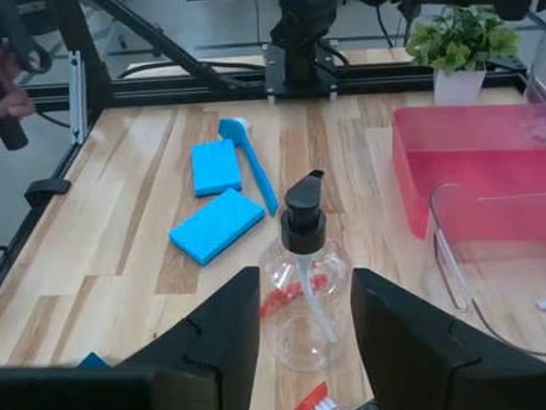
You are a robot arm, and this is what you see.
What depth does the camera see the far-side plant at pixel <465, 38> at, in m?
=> It's about 0.530 m away.
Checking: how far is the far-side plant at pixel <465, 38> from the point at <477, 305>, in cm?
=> roughly 34.7 cm
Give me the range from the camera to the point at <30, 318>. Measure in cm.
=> Roughly 40.5 cm from the viewpoint.
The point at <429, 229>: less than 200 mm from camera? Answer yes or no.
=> no
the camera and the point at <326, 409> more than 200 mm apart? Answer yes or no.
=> yes
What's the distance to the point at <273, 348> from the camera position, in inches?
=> Estimated at 13.7 in.
